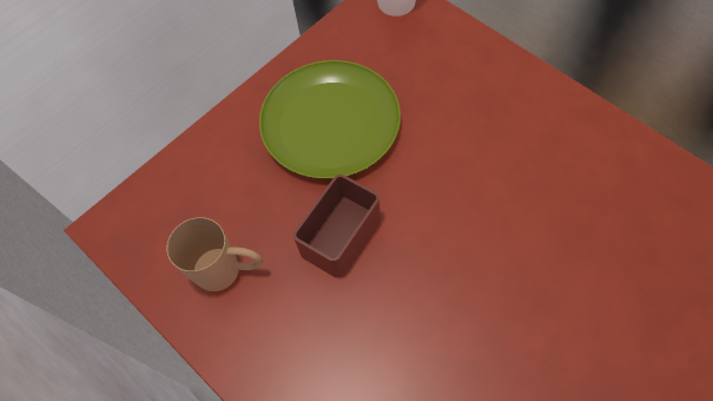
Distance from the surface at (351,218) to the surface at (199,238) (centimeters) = 21.4
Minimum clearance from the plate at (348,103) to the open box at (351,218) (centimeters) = 1.9
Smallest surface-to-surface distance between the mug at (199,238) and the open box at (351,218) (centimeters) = 4.9
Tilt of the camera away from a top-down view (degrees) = 27
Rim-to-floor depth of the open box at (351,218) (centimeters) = 6.3
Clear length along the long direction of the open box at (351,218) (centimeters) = 10.7
